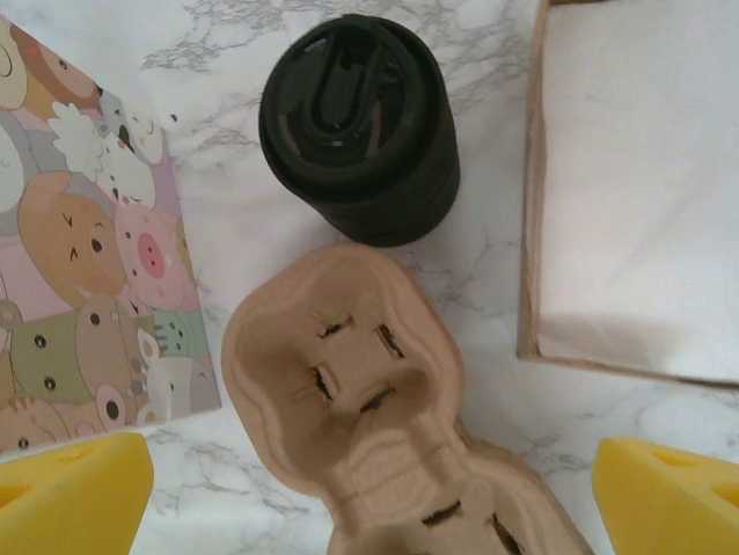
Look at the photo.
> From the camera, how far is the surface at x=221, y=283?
Close to 30 cm.
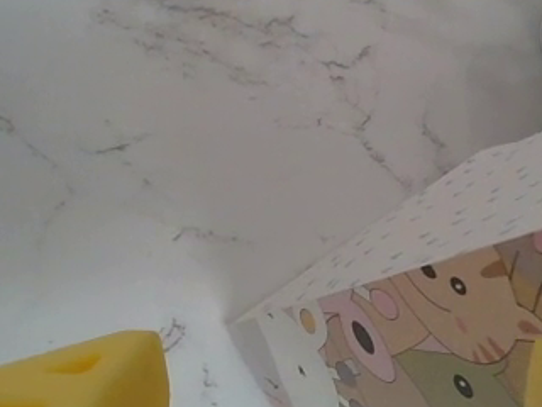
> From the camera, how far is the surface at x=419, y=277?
Close to 14 cm.
